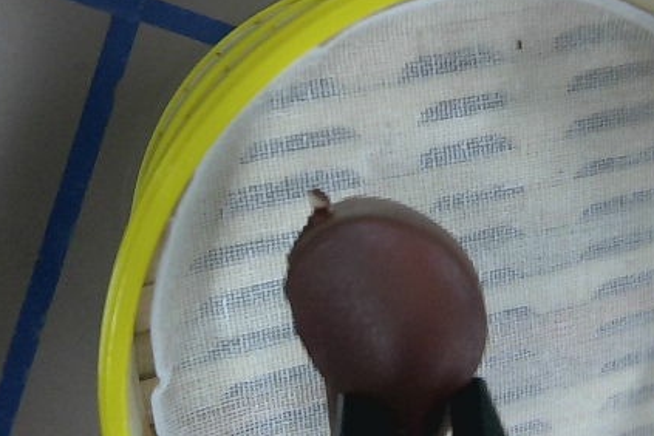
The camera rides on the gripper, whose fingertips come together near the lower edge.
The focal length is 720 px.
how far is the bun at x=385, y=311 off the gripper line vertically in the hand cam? 1.2 inches up
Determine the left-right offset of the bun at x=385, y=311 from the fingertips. 0.3 inches left
